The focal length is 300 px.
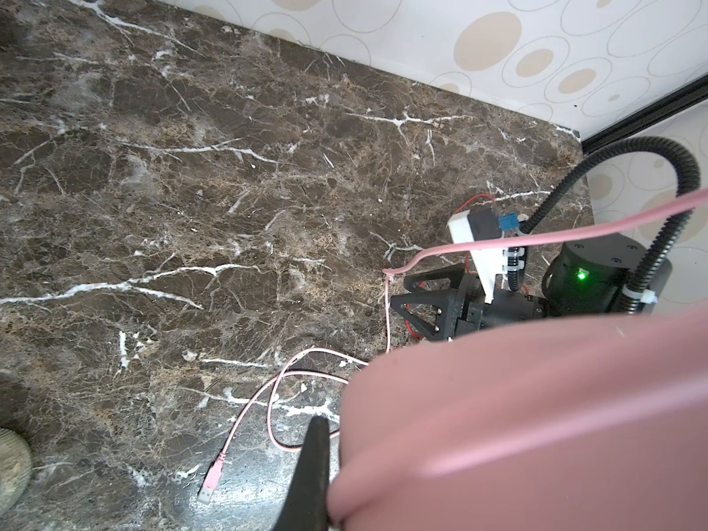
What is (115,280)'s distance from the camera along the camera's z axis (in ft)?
1.120

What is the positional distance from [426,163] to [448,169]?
4.8 centimetres

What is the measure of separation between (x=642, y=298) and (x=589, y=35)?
19.58 inches

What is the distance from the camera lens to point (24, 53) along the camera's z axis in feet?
1.133

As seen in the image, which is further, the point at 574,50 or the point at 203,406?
the point at 574,50

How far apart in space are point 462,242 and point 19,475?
1.591 feet

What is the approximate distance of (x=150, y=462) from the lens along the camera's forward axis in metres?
0.325

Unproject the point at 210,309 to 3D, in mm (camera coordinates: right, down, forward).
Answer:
(-186, 53, 375)

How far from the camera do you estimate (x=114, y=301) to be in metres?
0.337

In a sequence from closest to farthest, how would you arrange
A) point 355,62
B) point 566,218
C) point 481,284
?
1. point 481,284
2. point 355,62
3. point 566,218

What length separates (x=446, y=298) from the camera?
1.062ft

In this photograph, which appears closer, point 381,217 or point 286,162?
point 286,162

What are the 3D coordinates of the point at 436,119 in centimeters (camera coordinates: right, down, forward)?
(15.6, -26.1, 58.0)

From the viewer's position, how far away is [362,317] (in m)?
0.451

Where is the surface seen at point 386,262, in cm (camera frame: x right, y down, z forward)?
(5.1, -0.4, 48.4)

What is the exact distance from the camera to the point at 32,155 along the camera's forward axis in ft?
1.086

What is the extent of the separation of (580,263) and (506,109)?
0.525 metres

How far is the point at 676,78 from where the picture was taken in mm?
605

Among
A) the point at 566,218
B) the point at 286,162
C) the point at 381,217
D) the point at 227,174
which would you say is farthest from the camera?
the point at 566,218

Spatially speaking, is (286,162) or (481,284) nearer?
(481,284)

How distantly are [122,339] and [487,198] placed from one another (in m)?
0.623

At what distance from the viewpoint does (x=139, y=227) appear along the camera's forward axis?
14.17 inches

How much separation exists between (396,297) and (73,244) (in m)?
0.388
